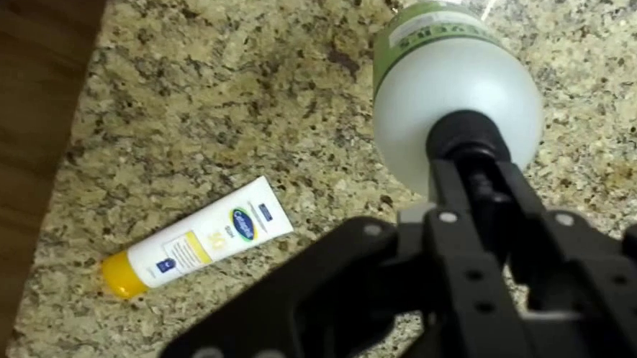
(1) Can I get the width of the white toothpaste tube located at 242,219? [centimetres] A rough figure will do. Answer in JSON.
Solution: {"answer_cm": 5}
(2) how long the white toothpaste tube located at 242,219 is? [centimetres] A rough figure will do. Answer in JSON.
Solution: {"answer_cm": 17}
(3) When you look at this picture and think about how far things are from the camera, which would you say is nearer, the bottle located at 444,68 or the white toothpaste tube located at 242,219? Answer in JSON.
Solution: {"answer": "bottle"}
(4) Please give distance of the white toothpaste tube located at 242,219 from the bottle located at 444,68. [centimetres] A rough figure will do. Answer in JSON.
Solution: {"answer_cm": 34}
